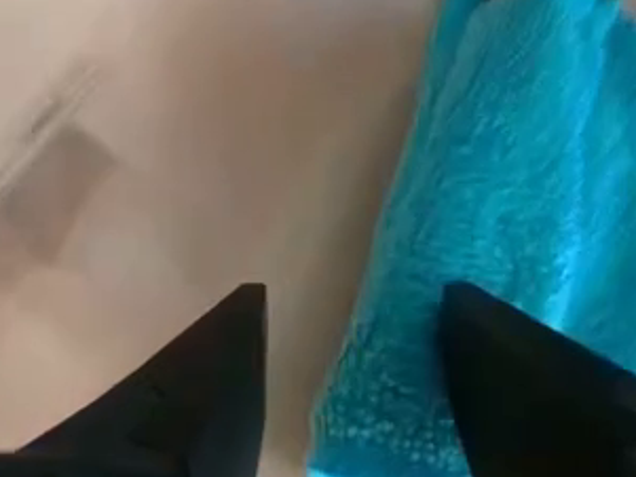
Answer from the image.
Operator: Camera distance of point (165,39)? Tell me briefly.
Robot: In camera coordinates, point (165,39) has a depth of 14.5 centimeters.
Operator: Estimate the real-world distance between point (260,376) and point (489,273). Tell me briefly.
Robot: Measured point to point, point (260,376) and point (489,273) are 4.8 centimeters apart.
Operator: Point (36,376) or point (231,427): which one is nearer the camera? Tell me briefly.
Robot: In the comparison between point (36,376) and point (231,427), the closer to the camera is point (231,427).
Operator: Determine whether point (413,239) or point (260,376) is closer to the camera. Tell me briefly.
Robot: Between point (413,239) and point (260,376), the lens is nearest to point (260,376).
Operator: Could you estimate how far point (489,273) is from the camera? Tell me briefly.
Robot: From the viewpoint of this photo, point (489,273) is 12.2 centimeters away.
